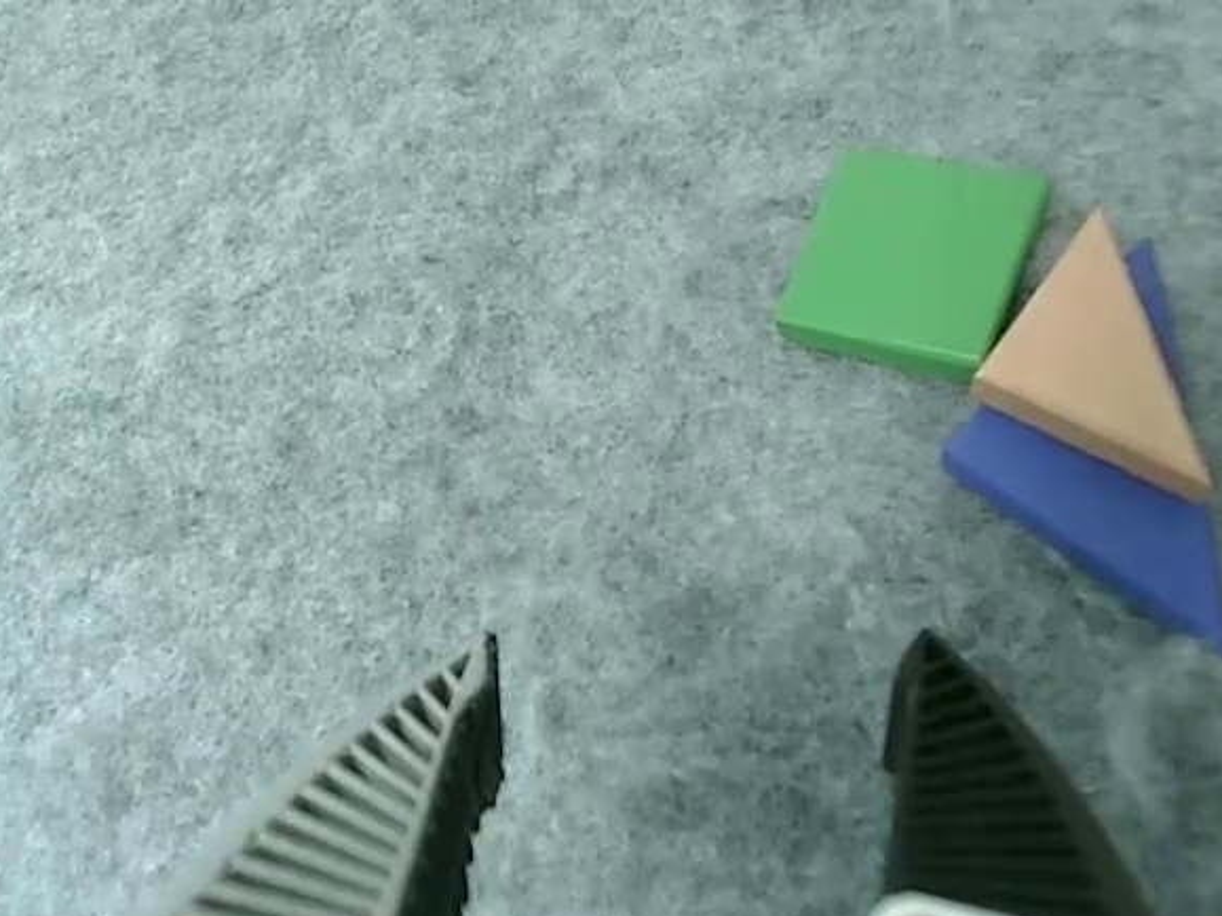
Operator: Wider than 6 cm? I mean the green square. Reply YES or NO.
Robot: NO
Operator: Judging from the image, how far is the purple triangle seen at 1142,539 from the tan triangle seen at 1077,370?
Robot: 2.6 cm
